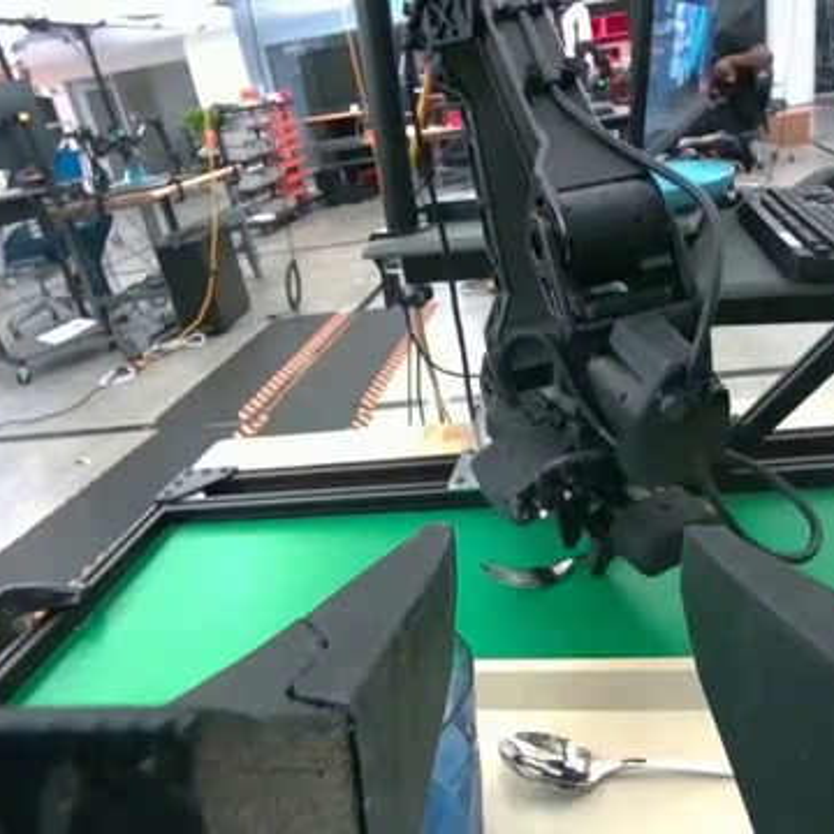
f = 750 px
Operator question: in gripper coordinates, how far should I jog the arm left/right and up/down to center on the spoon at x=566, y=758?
right by 0.021 m; down by 0.245 m

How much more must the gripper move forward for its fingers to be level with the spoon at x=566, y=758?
approx. 0.214 m

